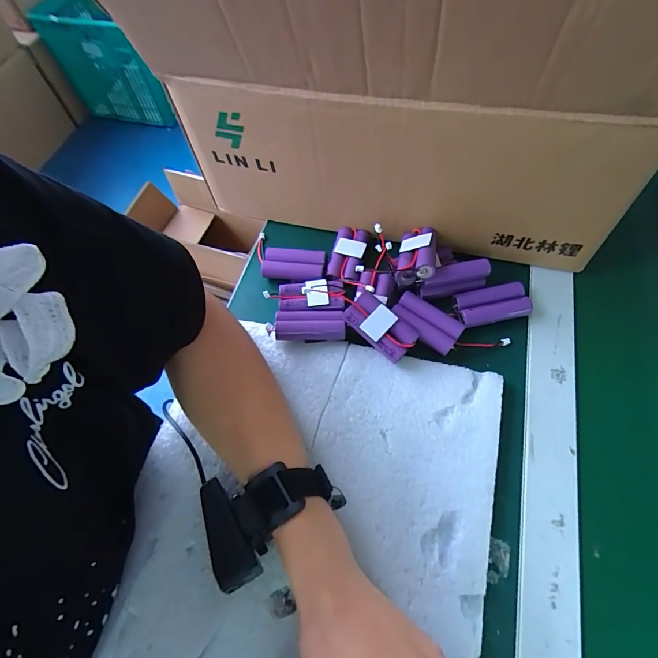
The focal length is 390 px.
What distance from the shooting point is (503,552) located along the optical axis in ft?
0.931

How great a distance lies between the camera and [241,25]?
0.264 m

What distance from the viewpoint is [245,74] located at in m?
0.303

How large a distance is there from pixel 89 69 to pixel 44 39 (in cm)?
17.9

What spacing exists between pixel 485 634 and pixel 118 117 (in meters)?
2.096

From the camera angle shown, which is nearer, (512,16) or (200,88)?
(512,16)

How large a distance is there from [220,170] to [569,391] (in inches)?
15.87

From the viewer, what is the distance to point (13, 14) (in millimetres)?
1405

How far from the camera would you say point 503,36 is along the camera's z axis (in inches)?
9.05

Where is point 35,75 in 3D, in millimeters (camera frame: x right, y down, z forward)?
(-1107, -953, 1494)

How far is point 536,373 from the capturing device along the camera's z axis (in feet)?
1.152

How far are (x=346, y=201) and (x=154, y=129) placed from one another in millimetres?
1691

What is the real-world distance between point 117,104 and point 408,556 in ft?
6.582

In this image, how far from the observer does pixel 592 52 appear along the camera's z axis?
22.5cm

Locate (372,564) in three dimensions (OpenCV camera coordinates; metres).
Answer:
(0.032, 0.173, 0.278)

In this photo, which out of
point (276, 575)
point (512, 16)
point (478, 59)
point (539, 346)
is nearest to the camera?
point (512, 16)

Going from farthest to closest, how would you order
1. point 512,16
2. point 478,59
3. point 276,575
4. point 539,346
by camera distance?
point 539,346 → point 276,575 → point 478,59 → point 512,16

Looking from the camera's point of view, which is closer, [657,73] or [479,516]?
[657,73]

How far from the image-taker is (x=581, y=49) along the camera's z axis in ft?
0.734

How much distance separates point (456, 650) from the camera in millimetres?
247

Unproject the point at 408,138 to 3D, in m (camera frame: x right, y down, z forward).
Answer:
(0.065, -0.156, 0.322)

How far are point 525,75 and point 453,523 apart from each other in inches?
12.25

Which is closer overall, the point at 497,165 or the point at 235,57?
the point at 235,57
